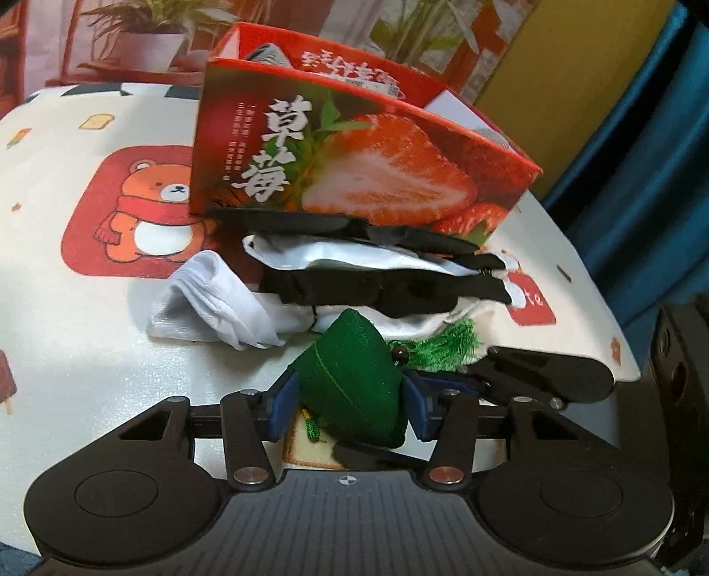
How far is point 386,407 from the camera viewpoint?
0.142 meters

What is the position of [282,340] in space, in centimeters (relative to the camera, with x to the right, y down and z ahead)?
(-4.1, 2.6, 20.0)

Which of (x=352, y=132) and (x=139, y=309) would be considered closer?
(x=139, y=309)

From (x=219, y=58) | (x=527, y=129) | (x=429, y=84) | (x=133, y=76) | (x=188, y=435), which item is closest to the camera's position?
(x=188, y=435)

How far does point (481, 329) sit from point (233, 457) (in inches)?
10.52

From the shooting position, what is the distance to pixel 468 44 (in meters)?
0.530

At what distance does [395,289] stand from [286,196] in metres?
0.113

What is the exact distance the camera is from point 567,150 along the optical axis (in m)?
0.625

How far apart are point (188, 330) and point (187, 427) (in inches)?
4.18

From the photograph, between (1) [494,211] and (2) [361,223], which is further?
(1) [494,211]

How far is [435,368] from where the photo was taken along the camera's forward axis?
0.236 m

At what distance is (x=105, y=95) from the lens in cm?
31.6

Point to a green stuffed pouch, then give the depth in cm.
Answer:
(354,380), 14.8 cm

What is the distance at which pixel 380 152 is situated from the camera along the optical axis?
0.232 meters

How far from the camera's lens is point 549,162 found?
2.192ft

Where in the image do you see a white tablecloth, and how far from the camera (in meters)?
(89, 354), 0.147 meters

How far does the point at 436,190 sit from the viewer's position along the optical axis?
0.273 metres

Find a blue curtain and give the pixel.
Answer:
(642, 177)

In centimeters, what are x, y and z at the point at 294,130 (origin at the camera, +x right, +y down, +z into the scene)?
(-3.7, -11.4, 20.4)

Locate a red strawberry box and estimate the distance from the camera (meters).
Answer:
(354, 168), 0.240 meters

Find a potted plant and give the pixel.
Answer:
[146, 40]
